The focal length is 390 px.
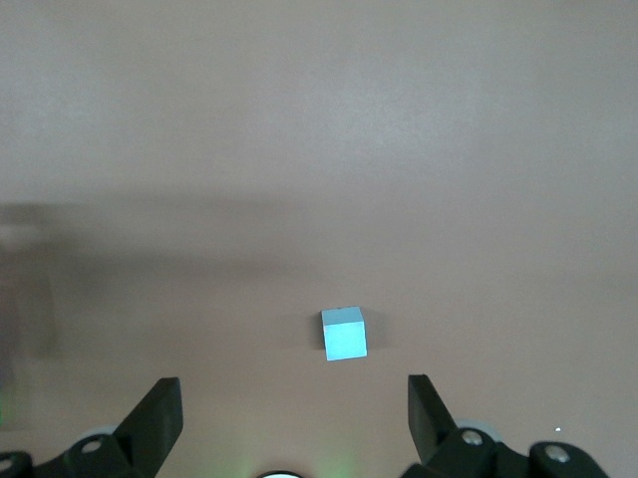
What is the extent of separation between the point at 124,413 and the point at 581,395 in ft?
2.660

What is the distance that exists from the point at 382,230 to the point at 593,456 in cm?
59.9

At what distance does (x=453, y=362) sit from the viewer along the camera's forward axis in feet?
2.169

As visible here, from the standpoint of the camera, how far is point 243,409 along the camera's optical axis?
673 mm

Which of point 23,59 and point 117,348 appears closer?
point 23,59

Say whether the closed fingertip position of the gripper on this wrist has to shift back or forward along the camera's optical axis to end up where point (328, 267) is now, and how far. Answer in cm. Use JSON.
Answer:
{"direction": "forward", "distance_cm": 45.2}

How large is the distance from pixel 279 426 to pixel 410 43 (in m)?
0.658

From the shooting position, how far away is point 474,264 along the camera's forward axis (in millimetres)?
620

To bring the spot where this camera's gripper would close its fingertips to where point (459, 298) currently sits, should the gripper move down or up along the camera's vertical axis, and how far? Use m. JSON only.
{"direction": "down", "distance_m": 0.035}

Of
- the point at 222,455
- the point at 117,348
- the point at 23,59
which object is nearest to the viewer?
the point at 23,59

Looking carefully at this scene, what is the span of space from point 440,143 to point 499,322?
315mm

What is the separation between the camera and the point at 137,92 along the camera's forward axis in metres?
0.546

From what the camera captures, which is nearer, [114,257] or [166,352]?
[114,257]

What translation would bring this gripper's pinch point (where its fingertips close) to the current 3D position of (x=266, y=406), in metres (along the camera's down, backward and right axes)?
(0.232, -0.509, -0.085)

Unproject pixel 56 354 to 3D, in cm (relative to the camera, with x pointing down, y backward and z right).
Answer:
(19.0, -63.8, -44.3)

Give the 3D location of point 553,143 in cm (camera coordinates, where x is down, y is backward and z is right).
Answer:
(-14.6, -57.8, 35.1)

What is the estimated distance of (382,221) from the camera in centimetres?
60.0

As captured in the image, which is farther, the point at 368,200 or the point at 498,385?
the point at 498,385

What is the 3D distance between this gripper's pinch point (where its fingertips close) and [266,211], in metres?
0.447

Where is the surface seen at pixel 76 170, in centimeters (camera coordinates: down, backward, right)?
(-10.4, -57.0, -36.5)

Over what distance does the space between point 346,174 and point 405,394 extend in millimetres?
396

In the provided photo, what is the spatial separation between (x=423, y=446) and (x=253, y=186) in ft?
1.639

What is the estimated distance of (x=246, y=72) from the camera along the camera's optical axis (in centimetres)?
54.4

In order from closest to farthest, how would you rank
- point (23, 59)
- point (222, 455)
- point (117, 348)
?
point (23, 59)
point (117, 348)
point (222, 455)

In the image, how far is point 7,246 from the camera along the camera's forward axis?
0.593 meters

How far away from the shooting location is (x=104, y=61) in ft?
1.758

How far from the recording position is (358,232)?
0.603m
